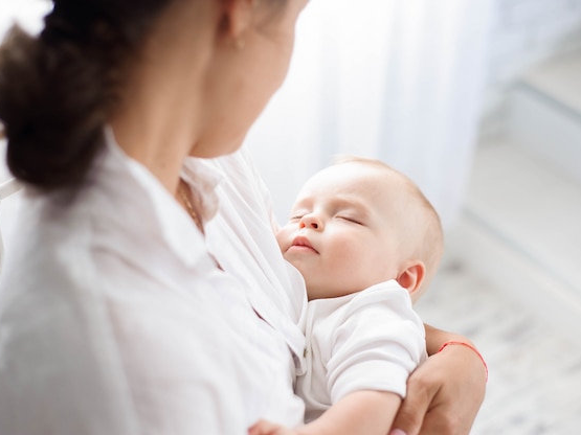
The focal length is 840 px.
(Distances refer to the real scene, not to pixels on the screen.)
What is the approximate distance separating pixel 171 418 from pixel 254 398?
15cm

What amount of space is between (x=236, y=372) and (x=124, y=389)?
144 mm

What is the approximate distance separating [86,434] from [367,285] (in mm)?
611

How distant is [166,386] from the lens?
0.72m

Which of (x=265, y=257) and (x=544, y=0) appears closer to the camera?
(x=265, y=257)

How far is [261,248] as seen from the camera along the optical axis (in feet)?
3.64

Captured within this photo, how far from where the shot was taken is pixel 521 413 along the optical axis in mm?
2076

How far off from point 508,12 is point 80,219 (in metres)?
2.01

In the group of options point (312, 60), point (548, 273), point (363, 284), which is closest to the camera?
point (363, 284)

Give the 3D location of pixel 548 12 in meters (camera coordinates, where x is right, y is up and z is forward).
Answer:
(0.79, 0.63, 2.56)

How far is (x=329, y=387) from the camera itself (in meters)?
1.07

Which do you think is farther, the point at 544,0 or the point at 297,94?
the point at 544,0

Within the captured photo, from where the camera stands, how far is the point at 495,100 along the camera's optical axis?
265cm

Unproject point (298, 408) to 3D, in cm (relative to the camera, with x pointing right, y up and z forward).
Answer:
(1, -23, 100)

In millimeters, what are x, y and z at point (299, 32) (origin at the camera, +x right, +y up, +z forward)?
(20, 395, 1792)

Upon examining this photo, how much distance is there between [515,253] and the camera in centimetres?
240

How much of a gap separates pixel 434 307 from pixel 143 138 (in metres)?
1.70

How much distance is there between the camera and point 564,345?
2276 millimetres

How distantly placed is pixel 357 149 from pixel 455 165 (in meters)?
0.43

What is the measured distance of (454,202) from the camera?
7.95 ft

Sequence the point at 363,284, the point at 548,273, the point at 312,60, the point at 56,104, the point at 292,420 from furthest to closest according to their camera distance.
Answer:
the point at 548,273
the point at 312,60
the point at 363,284
the point at 292,420
the point at 56,104

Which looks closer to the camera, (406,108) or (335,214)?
(335,214)

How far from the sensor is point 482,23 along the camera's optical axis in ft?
7.08
